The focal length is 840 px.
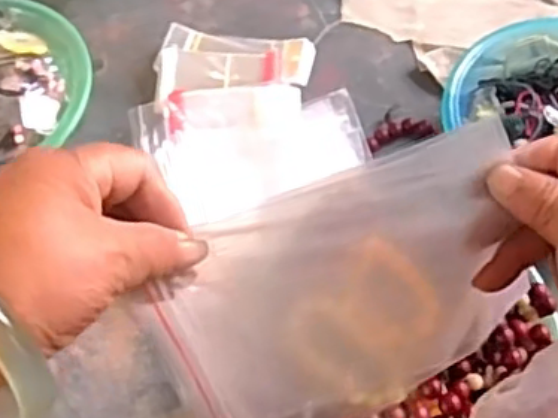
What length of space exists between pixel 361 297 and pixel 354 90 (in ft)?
1.03

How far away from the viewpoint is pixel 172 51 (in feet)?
2.73

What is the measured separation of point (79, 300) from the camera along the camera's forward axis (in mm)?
297

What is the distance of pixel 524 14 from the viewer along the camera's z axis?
0.87 meters

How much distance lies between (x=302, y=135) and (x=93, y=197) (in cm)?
48.1

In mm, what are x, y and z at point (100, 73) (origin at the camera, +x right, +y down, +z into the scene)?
(-186, -142, 873)

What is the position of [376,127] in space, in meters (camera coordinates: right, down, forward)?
(0.095, -0.080, 0.809)

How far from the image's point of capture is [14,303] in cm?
28.2

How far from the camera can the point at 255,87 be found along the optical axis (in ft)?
2.69

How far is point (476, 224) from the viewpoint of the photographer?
353mm

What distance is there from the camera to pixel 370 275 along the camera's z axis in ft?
1.89

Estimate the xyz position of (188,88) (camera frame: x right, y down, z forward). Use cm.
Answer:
(-8.8, -11.9, 82.1)

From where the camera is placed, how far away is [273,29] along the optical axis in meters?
0.89

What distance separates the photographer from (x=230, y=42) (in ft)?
2.81
